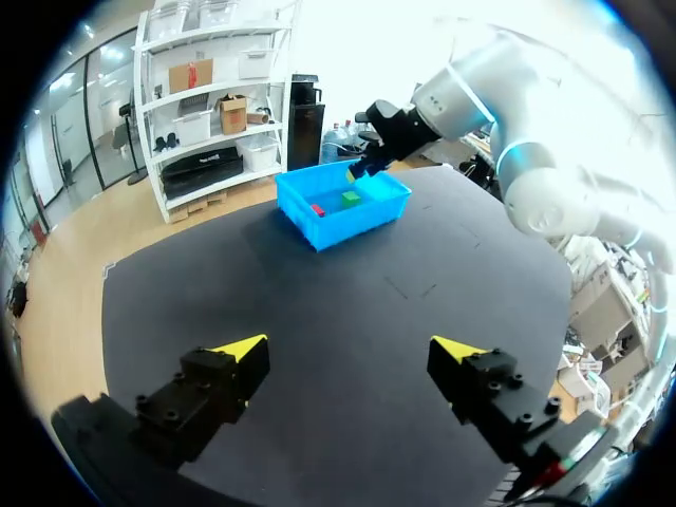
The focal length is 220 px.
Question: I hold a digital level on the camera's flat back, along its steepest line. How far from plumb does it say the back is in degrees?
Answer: 45

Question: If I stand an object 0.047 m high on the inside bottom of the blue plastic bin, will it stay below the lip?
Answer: Yep

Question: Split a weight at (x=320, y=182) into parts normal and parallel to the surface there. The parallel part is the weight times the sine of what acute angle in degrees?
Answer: 85

